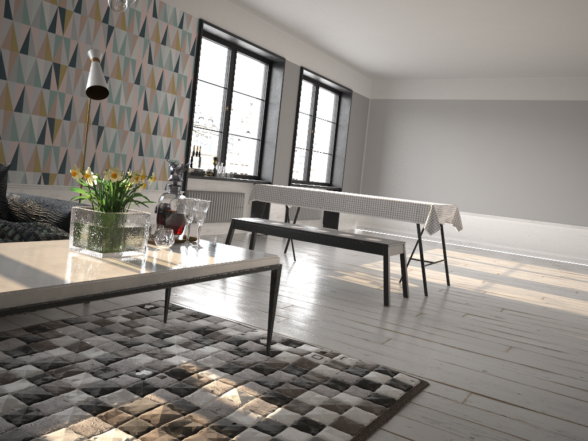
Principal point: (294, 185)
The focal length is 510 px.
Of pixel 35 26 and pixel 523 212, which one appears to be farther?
pixel 523 212

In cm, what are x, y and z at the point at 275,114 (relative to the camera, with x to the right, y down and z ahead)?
(-28, -105, 750)

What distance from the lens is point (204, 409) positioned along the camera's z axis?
6.06 feet

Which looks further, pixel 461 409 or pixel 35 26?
pixel 35 26

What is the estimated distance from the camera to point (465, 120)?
9.19 meters

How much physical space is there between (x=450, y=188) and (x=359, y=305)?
6090mm

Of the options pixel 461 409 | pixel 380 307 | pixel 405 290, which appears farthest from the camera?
pixel 405 290

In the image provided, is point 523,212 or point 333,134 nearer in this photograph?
point 523,212

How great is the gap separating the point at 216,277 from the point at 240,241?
4.54 metres

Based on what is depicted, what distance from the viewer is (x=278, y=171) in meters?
7.67

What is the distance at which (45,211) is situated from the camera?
3.09 meters

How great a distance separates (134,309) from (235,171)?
175 ft

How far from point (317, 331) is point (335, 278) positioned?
5.61 ft

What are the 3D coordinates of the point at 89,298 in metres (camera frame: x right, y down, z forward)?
(-0.62, 0.34, 1.54)

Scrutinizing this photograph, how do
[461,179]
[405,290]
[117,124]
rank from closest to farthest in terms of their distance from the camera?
[405,290]
[117,124]
[461,179]

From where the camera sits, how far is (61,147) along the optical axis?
182 inches

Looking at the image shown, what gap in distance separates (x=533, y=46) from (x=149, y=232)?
6316 millimetres

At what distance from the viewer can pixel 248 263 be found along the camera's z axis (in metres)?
2.23

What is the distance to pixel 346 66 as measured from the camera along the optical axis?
920 cm

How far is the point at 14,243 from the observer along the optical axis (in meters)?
2.02

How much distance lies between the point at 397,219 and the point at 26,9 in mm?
3605

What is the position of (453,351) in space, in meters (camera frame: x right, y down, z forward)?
(0.91, 0.94, 2.89)

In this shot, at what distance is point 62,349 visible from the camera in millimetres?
2274
